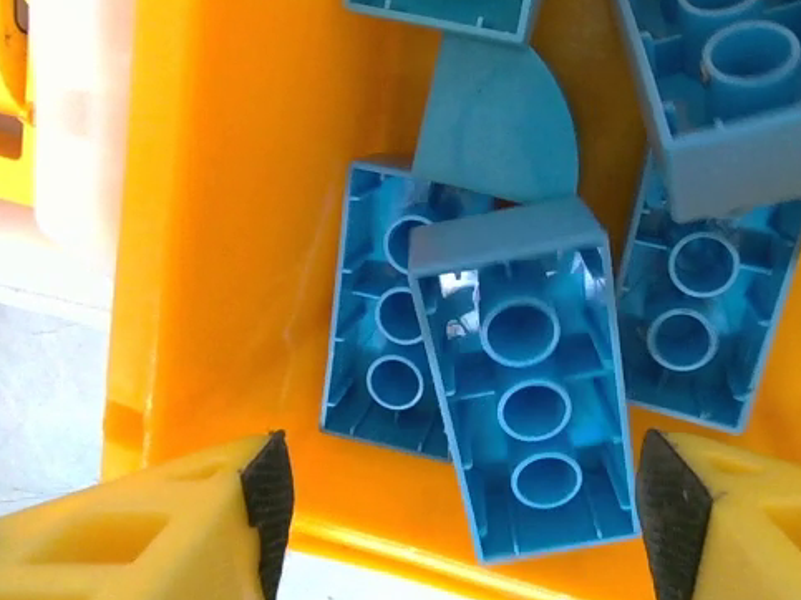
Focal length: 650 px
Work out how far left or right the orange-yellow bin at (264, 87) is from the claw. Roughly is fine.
left: 3 cm
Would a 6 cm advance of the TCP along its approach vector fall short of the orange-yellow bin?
nope
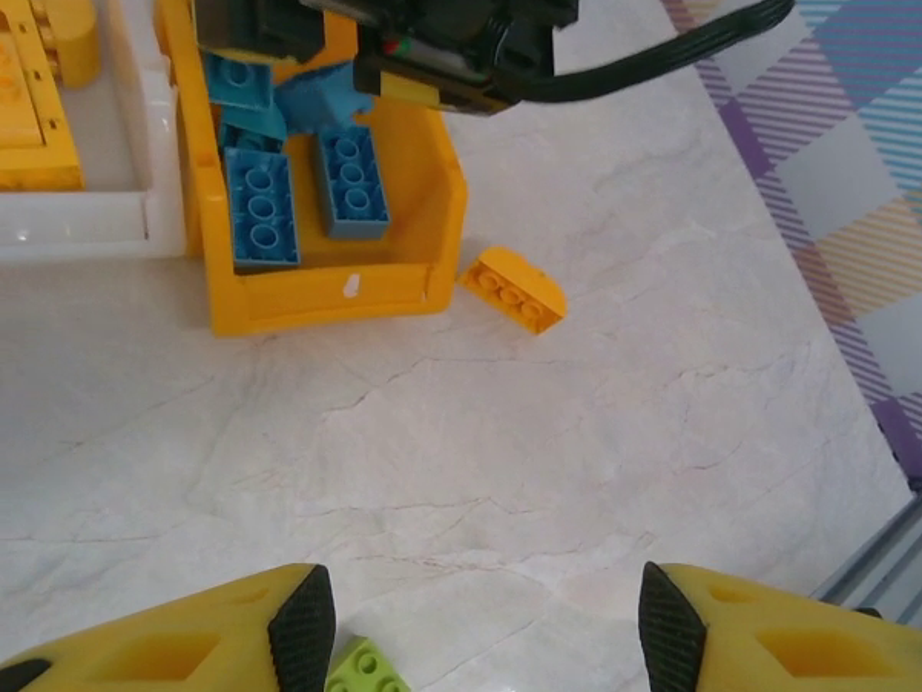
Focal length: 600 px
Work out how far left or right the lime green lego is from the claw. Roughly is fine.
left: 5 cm
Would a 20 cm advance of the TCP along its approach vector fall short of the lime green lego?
nope
